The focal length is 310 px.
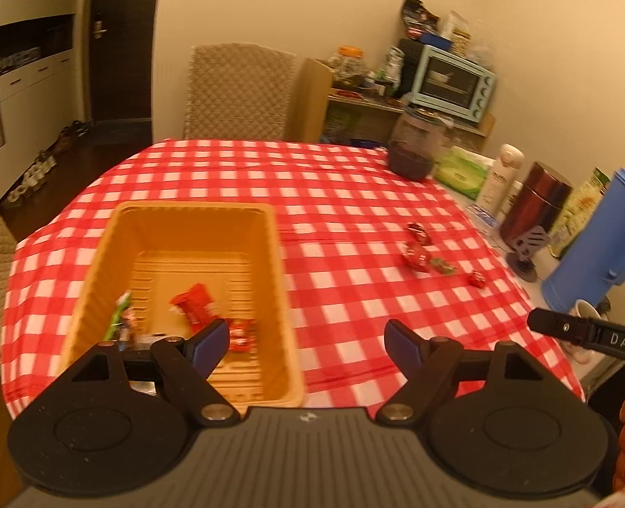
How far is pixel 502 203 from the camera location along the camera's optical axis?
63.6 cm

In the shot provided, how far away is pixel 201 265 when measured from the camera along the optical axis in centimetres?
38.6

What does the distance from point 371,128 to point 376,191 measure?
1060mm

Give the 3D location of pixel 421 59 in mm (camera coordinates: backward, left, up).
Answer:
(-1090, -481, 846)

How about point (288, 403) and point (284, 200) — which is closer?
point (288, 403)

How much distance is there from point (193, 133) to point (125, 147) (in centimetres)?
148.7

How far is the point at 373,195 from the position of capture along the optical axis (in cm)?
61.6

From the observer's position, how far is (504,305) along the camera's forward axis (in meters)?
0.443

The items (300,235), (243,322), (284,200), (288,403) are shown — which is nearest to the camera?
(288,403)

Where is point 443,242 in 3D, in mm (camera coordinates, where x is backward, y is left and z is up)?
(-542, -248, 22)

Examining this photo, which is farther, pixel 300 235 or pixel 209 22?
pixel 209 22

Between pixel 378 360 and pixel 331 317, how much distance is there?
0.078 meters

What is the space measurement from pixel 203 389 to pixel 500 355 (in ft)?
0.284

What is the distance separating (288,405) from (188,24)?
1.498m

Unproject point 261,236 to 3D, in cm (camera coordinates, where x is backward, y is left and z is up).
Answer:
(-38.1, 6.4, 2.2)

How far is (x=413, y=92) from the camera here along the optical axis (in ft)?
3.908

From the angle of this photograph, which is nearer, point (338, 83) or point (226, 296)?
point (226, 296)

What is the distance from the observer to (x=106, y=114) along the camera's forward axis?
2422 mm

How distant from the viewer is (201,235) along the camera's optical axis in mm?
392

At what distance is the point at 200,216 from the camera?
379 millimetres

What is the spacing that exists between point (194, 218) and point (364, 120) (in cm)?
135.6

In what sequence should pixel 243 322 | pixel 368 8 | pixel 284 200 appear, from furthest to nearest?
pixel 368 8, pixel 284 200, pixel 243 322

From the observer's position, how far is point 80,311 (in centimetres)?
22.6
